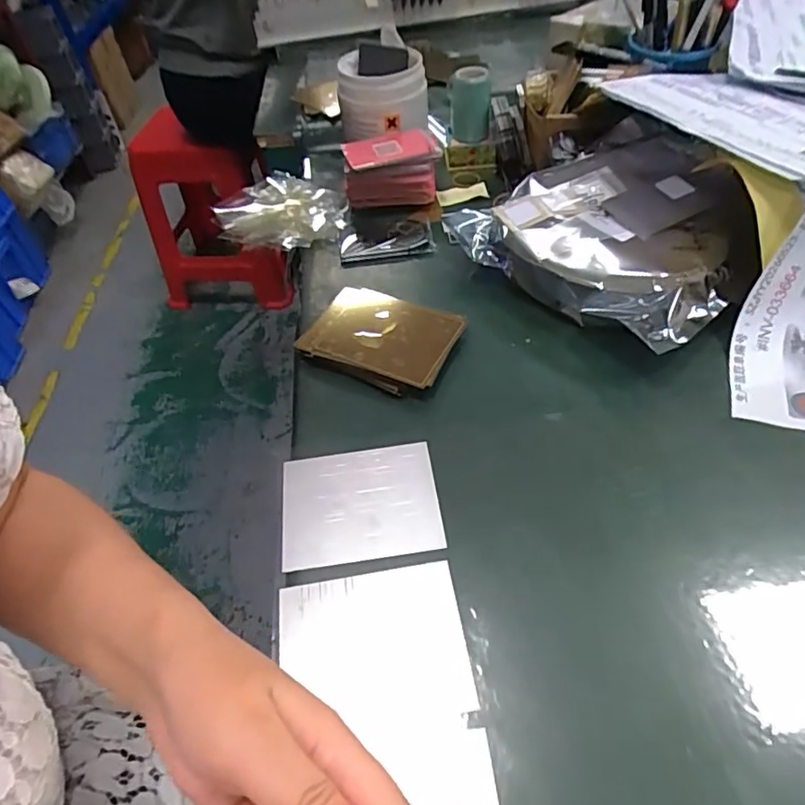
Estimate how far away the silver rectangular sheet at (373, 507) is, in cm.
35.4
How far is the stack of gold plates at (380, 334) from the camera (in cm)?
44.3
